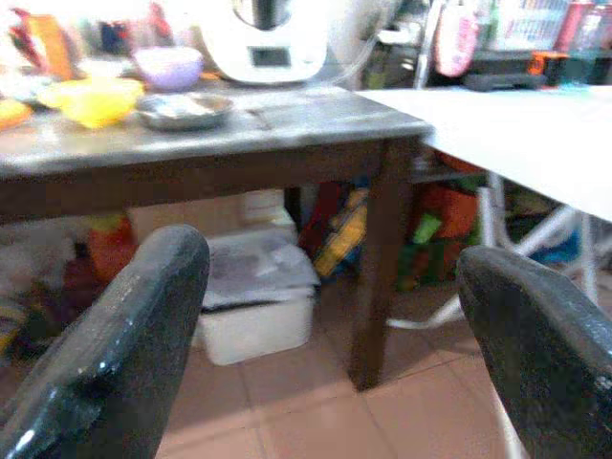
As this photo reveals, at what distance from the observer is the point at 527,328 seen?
0.240ft

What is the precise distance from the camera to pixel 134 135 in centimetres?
56.5

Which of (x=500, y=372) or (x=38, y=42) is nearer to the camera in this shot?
(x=500, y=372)

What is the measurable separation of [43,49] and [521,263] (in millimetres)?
937

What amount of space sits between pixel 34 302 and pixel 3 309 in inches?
3.16

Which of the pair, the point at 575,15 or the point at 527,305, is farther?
the point at 575,15

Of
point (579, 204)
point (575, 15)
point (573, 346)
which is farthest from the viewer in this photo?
point (575, 15)

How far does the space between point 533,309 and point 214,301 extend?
92.0cm

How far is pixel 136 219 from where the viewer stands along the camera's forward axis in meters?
1.024

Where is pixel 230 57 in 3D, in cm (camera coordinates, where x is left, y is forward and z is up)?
(18.1, 89.0, 39.0)

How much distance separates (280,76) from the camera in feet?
2.977

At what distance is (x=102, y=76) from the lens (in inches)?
31.24

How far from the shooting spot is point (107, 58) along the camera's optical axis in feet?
2.877

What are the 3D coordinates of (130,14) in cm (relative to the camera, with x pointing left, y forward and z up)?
(40.6, 87.5, 48.2)

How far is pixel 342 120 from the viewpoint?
25.80 inches

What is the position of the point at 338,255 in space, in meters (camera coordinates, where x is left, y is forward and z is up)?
(-0.084, 1.149, -0.083)

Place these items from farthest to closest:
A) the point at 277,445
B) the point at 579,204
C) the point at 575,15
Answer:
the point at 575,15, the point at 277,445, the point at 579,204

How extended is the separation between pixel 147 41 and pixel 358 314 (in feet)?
2.677

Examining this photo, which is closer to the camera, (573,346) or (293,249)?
(573,346)

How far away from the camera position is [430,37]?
94.4cm

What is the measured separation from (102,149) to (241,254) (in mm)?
611

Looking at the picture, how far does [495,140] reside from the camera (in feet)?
1.865
